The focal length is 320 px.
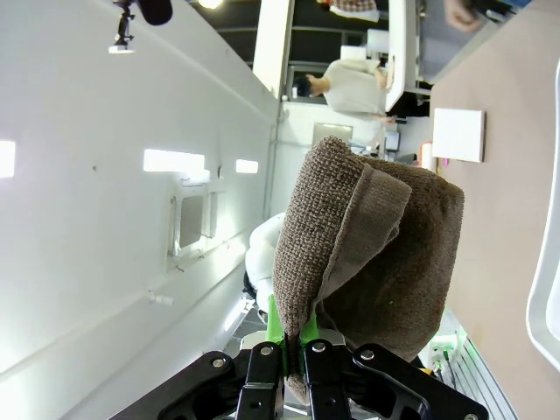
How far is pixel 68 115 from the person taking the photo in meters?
1.512

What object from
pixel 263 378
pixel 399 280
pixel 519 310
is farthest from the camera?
pixel 519 310

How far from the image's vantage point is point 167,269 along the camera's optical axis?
9.097ft

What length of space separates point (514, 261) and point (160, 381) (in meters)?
3.119

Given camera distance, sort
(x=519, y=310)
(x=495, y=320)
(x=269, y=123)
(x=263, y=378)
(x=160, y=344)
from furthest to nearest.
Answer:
(x=269, y=123) → (x=160, y=344) → (x=495, y=320) → (x=519, y=310) → (x=263, y=378)

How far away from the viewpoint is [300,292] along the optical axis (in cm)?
11.5

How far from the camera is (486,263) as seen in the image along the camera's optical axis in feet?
1.641

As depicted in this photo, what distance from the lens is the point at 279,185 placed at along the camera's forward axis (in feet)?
18.445

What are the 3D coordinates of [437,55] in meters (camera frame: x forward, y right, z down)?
(2.961, 1.760, -1.798)

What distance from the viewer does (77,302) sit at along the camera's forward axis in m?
1.713

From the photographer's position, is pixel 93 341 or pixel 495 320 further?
pixel 93 341

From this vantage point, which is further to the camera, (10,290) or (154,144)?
(154,144)

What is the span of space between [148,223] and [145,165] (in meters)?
0.466

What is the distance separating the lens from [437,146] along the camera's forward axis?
0.639 m

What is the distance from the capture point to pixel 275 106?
5356mm

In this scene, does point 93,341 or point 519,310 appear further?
point 93,341

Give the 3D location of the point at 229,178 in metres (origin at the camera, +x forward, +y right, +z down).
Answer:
(3.908, -0.618, -0.473)

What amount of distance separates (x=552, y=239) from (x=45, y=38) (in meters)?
2.083

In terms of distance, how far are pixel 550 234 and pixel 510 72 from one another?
0.321 m

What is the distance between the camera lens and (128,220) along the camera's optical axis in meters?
2.189

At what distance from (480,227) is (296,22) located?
6.021m

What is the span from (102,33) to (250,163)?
3.087 metres

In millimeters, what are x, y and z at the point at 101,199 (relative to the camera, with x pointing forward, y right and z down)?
(1904, -1183, -109)
